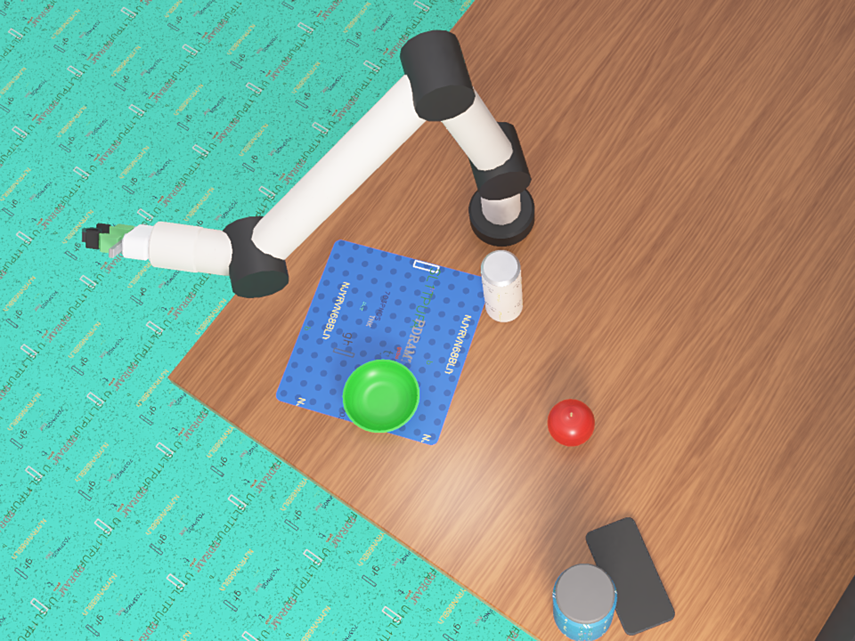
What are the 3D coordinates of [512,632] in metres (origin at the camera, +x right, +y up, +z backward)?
(0.152, -0.558, -2.338)

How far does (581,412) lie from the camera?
1.731 meters

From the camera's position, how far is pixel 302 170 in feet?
8.987

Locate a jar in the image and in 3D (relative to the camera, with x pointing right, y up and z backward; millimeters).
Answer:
(583,602), at (186, -336, -1559)

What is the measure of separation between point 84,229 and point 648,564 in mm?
847

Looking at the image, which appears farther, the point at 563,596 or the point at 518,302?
the point at 518,302

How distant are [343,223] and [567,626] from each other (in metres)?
0.686

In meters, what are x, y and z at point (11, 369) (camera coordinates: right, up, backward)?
(-0.836, -0.099, -2.625)

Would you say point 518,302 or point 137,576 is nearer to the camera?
point 518,302

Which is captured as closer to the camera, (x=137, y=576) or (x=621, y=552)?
(x=621, y=552)

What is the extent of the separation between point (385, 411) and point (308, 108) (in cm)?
116.0

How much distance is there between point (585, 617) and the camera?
1.552 meters

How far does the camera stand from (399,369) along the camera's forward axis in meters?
1.818

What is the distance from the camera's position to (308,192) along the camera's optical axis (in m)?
1.586

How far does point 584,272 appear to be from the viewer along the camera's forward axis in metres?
1.869

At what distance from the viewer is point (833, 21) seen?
1.990 metres

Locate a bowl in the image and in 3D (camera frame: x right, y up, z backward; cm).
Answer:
(380, 395), at (-6.5, -10.5, -182.1)

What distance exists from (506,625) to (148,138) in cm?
128.0

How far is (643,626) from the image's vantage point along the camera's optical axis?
1.666m
